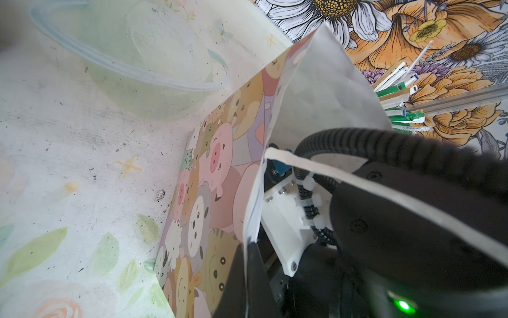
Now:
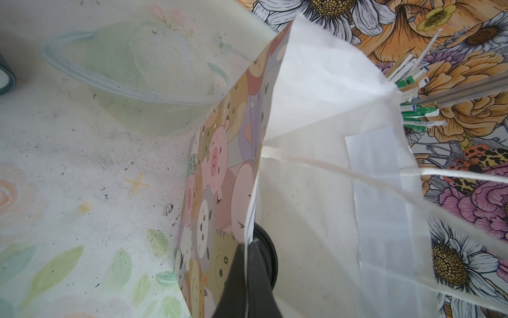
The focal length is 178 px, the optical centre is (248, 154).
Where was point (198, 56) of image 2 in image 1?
[198, 41]
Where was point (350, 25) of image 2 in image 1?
[349, 28]
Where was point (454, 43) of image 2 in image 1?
[441, 57]
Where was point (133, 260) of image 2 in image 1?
[120, 245]
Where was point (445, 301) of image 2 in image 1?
hidden
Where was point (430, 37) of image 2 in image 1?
[421, 49]
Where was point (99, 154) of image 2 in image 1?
[89, 132]
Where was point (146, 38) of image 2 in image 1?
[145, 14]
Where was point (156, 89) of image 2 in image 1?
[153, 69]
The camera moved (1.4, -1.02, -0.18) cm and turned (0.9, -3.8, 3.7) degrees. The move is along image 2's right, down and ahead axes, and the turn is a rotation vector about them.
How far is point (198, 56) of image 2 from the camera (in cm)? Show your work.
Same point in image 1: (198, 41)
Lens distortion: small, but non-square pixels can throw off triangulation
Depth ≈ 34.5 cm
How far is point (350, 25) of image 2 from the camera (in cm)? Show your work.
Same point in image 1: (349, 28)
Lens distortion: small, but non-square pixels can throw off triangulation
Depth ≈ 48.0 cm
